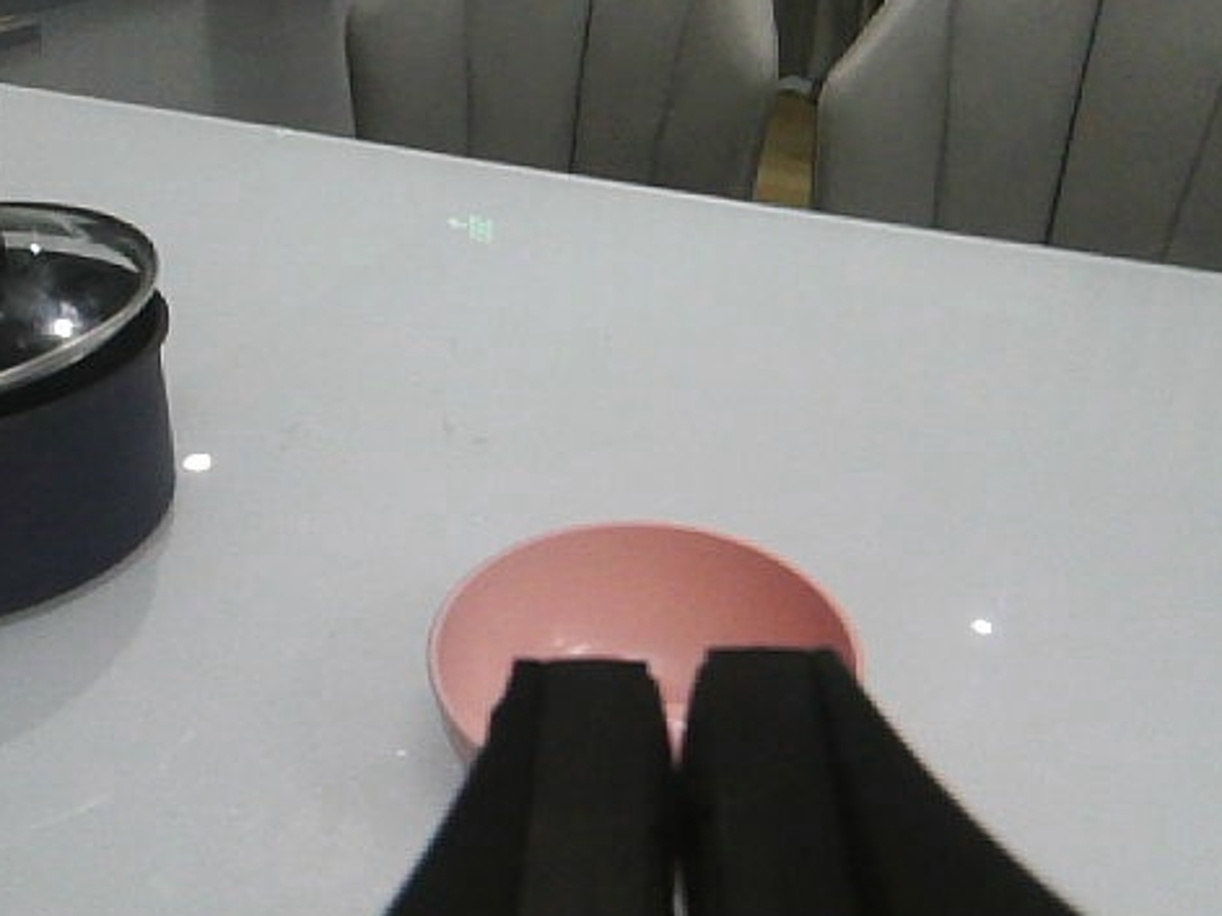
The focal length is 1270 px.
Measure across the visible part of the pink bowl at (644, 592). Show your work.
Real span ≈ 13.6 cm
Opposite edges: (428, 647), (848, 621)
Span in pixels = √((848 - 428)² + (647 - 621)²) = 421 px
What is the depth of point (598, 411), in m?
0.653
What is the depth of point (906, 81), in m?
1.247
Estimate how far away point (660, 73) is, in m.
1.382
